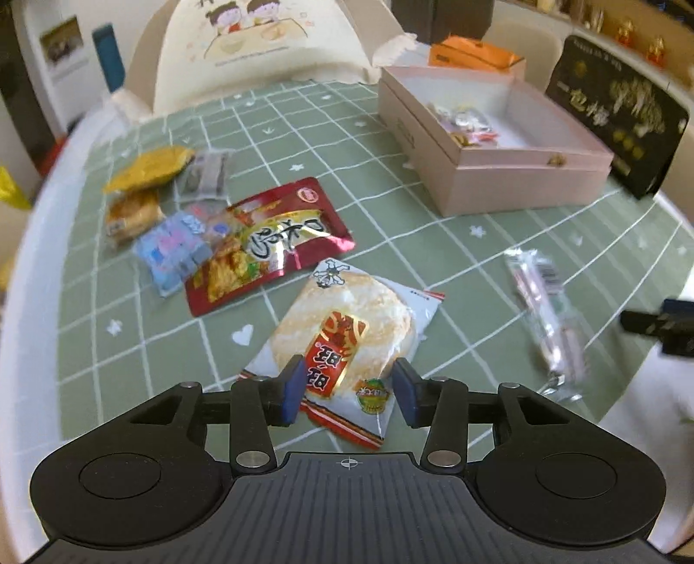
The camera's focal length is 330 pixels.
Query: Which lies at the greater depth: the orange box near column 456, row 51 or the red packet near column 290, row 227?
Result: That's the orange box.
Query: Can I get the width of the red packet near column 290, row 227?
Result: roughly 11 centimeters
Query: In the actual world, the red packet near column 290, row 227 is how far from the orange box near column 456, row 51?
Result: Approximately 44 centimeters.
